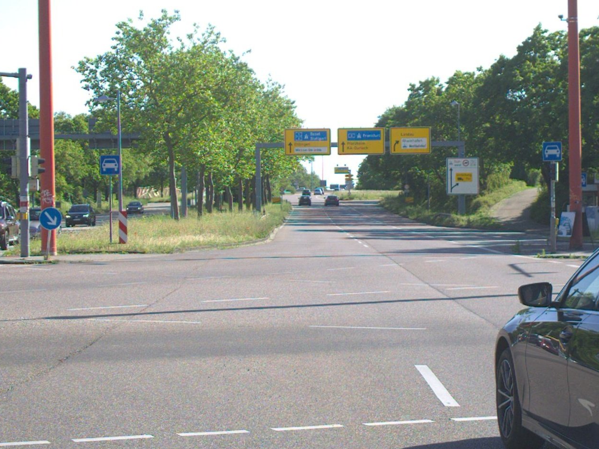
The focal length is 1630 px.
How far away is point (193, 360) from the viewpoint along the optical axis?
1606 centimetres

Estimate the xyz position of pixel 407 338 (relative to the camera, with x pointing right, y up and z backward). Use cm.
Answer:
(121, -128, -1841)

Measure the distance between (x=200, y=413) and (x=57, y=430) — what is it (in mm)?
1236

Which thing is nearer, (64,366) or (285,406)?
(285,406)

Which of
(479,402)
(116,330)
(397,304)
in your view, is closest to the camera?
(479,402)

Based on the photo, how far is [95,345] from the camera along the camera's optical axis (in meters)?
17.7

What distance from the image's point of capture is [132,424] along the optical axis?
11.7 m

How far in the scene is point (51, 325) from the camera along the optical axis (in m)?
20.3

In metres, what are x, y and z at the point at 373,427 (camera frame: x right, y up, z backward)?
(0.53, -1.43, -11.62)

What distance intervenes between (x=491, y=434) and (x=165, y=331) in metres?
8.85

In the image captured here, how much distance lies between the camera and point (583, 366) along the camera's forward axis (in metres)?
8.45

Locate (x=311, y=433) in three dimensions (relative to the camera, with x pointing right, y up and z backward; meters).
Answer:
(0.08, -1.42, -11.23)

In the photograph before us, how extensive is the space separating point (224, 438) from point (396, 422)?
4.85 ft

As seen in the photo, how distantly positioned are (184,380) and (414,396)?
217cm

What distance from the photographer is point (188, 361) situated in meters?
15.9

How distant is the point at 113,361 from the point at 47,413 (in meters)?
3.74

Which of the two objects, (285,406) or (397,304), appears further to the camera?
(397,304)

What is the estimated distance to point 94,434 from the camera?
11.1 metres

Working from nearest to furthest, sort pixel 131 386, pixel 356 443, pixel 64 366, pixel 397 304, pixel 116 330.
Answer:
pixel 356 443, pixel 131 386, pixel 64 366, pixel 116 330, pixel 397 304

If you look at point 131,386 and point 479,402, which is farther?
point 131,386

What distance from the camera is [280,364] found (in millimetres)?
15633

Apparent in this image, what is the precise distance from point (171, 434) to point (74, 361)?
5054 mm

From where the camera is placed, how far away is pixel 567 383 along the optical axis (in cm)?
904
